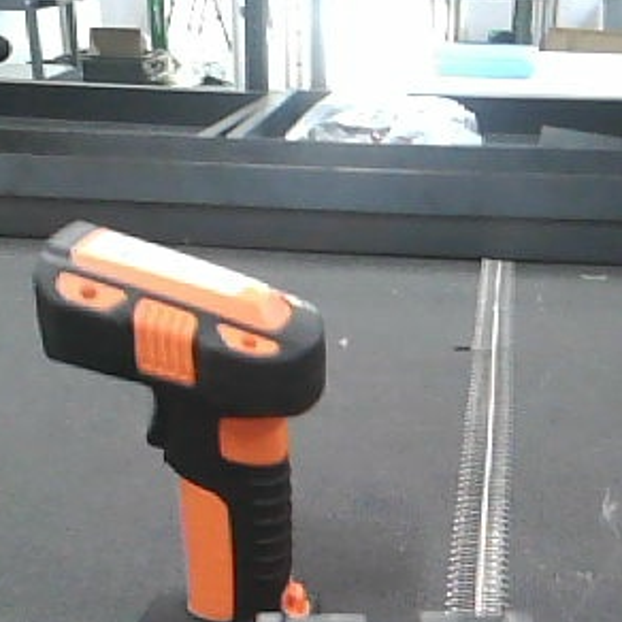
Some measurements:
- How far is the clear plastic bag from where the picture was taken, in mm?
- It's 1662 mm away.
